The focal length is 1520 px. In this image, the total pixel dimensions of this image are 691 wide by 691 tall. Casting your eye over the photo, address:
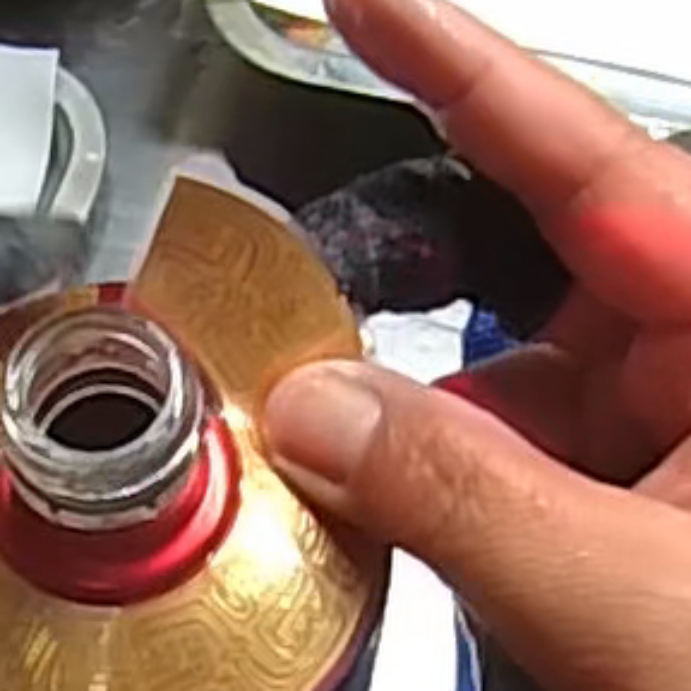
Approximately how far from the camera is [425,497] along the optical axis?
0.203m

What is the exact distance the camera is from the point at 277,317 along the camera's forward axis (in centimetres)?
21.6

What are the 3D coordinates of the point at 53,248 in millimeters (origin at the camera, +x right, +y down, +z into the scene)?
(-43, -14, 224)

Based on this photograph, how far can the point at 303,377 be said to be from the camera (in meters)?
0.214

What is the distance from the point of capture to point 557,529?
200 mm

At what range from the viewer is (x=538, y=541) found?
19.8 cm

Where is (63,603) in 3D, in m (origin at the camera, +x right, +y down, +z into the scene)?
(-0.038, 0.035, 0.205)

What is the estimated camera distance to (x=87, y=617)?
20.5 centimetres

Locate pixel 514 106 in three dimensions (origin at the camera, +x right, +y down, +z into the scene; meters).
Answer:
(0.023, -0.032, 0.206)

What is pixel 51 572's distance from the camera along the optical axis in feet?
0.675

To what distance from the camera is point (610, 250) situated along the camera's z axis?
0.210m

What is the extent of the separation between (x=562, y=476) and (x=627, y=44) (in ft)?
0.843

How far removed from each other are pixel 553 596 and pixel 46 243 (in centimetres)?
8.8

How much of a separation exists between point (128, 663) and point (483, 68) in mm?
93

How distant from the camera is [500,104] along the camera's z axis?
206 millimetres
